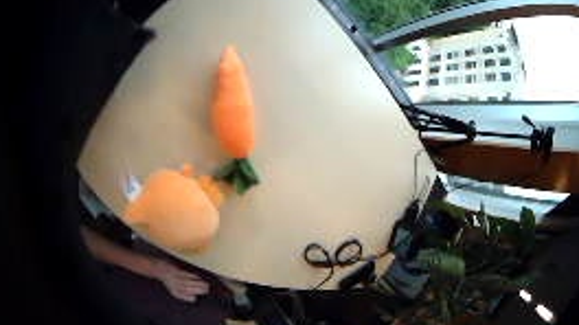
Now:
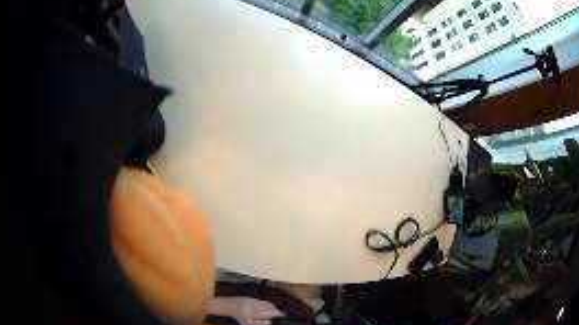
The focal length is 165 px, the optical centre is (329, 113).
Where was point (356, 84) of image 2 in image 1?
[348, 86]
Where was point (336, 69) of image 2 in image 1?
[334, 62]
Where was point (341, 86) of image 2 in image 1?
[331, 83]
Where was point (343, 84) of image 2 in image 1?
[335, 82]
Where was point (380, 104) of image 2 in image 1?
[366, 116]
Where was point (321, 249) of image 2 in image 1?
[257, 250]
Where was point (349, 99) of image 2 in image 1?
[336, 101]
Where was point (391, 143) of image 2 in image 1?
[362, 160]
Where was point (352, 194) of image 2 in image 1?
[305, 203]
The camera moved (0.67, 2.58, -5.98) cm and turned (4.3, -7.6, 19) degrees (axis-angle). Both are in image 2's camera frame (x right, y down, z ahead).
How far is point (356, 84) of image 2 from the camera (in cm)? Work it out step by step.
Same point in image 1: (348, 86)
Lens distortion: small
Without the rotation = (348, 86) rotated by (-4.3, 7.6, -19) degrees = (362, 90)
Disparity in x = 362 - 356 = 6 px, too small to triangulate
Estimated depth: about 48.7 cm
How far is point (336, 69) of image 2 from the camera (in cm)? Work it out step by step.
Same point in image 1: (334, 62)
Lens distortion: small
Without the rotation = (334, 62) rotated by (-4.3, 7.6, -19) degrees = (341, 72)
Disparity in x = 341 - 336 = 5 px, too small to triangulate
Estimated depth: about 46.7 cm
